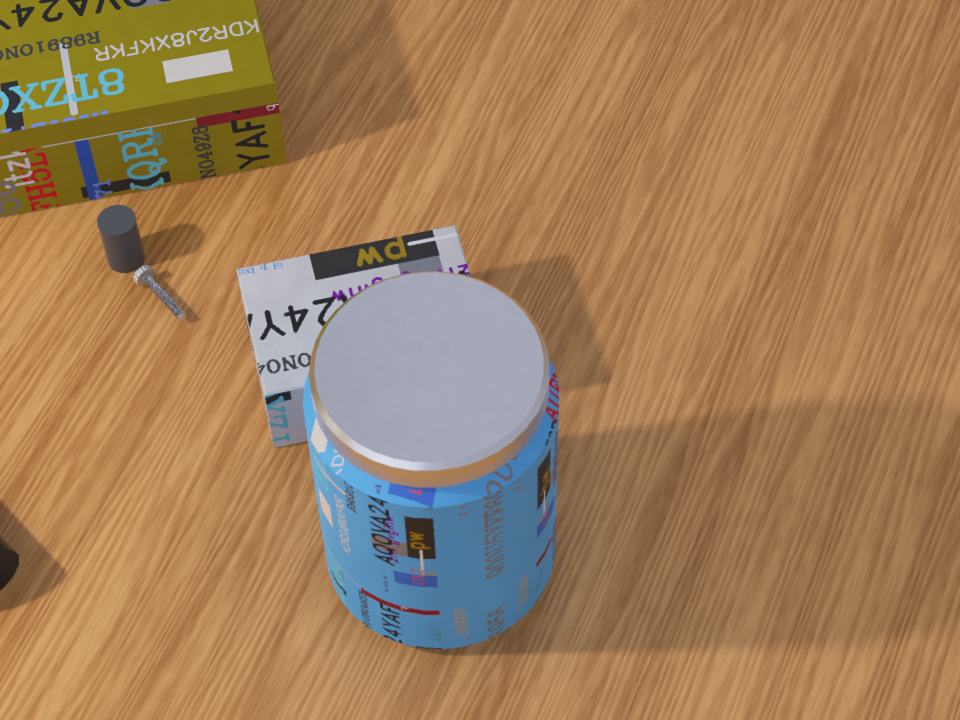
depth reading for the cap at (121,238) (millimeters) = 895
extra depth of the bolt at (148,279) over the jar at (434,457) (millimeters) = 199
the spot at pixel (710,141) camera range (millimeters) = 951
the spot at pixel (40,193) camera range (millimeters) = 925
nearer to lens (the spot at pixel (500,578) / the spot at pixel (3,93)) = spot at pixel (500,578)
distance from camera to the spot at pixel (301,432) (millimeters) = 858
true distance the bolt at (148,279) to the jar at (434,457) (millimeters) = 245
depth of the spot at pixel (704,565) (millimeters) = 830
